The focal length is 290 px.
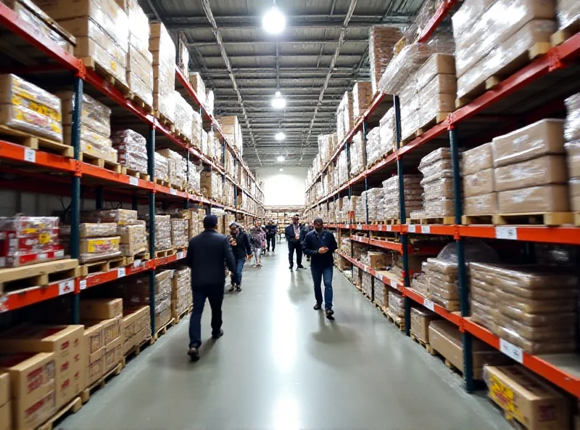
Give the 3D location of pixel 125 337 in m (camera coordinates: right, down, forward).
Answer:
(-2.03, 1.51, 3.59)

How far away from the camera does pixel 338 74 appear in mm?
11312

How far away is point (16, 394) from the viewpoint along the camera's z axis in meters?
2.12

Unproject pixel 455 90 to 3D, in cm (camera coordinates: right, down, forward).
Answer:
(188, -141, 330)

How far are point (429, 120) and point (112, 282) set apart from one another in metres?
5.13

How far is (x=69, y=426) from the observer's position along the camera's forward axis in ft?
8.21

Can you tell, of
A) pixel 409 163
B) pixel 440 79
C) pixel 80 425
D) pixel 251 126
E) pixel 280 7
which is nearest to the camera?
pixel 80 425

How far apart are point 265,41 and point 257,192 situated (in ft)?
40.7

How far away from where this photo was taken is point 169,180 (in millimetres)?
5090

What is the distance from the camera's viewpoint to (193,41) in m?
9.11

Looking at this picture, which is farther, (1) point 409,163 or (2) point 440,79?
(1) point 409,163

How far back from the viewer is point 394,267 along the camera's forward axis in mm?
5602

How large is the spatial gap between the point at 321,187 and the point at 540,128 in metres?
11.5

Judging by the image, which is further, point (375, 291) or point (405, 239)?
point (375, 291)

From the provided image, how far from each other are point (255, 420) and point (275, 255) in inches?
539

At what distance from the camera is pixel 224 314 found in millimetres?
5637

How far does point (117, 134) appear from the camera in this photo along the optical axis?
3934 mm

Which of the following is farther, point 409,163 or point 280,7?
point 280,7

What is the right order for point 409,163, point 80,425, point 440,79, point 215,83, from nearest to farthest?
point 80,425, point 440,79, point 409,163, point 215,83

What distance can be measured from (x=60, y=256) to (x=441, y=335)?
4.20 meters

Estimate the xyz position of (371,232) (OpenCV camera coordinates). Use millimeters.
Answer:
(2001, 436, 7133)

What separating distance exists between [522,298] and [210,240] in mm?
3477

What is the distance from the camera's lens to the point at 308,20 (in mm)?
8164
